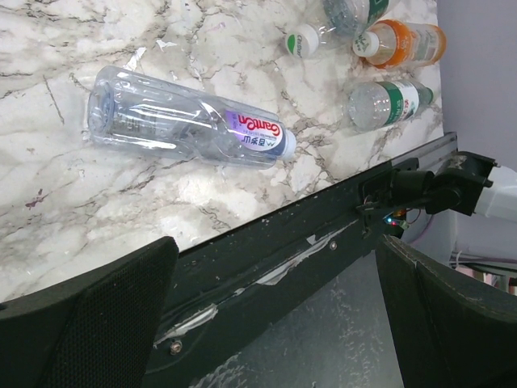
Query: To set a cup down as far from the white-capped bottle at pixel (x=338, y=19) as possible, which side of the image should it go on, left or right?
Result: Left
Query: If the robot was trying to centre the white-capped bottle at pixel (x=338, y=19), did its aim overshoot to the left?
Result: Yes
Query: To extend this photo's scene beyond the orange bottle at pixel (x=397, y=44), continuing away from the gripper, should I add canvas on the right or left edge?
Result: Right
